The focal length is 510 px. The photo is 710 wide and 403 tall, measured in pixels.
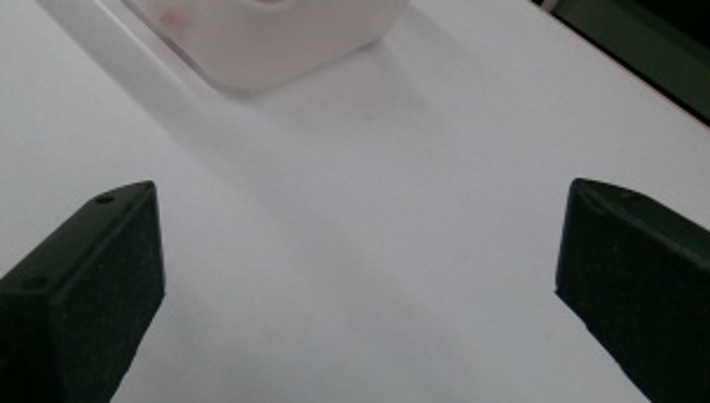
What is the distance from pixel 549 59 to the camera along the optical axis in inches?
14.53

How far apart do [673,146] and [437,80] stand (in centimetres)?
18.3

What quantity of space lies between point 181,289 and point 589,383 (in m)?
0.157

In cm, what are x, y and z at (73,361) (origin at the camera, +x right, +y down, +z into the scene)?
(-3.6, 2.1, 6.4)

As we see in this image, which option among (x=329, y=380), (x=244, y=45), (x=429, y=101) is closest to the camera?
(x=329, y=380)

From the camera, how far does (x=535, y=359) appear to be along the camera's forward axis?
0.202m

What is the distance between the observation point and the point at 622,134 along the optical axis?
342 mm

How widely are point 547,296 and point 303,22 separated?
153mm

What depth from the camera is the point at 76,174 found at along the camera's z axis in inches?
6.65

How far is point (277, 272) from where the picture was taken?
179mm

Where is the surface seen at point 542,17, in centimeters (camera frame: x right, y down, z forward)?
(15.0, -14.8, 41.3)

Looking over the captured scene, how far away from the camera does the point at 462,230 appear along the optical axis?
0.752 ft

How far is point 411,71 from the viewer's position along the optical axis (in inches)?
11.46

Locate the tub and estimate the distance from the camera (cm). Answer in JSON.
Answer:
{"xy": [336, 1], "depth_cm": 20.5}

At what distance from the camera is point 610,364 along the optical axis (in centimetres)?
21.7

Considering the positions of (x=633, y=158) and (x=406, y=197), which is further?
(x=633, y=158)

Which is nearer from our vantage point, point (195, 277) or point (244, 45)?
point (195, 277)

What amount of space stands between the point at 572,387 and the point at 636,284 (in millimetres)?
138
